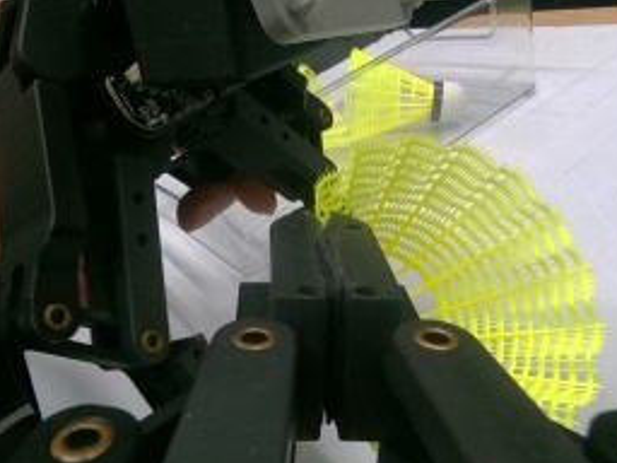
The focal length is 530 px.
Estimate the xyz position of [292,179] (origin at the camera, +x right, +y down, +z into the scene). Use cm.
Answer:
(-0.6, -1.8, 18.8)

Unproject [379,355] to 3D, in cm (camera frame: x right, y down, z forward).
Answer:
(1.1, 1.9, 8.0)

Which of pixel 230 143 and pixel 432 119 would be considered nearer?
pixel 230 143

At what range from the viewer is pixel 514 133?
1.089 feet

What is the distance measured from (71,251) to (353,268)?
0.07m

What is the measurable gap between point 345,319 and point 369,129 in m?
0.24

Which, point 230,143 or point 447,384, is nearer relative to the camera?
point 447,384

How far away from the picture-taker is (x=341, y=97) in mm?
280

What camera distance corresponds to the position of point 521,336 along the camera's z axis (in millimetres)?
154

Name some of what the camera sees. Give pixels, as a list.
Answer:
- mesh skirt [473, 271]

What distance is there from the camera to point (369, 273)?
0.293 ft

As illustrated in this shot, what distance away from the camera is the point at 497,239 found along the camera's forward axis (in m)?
0.17

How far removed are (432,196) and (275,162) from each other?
5.4cm

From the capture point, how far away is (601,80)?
359 millimetres

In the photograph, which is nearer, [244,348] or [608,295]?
[244,348]

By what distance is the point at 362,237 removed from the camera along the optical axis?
0.11 metres

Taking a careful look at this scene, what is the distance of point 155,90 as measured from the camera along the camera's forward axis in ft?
0.45
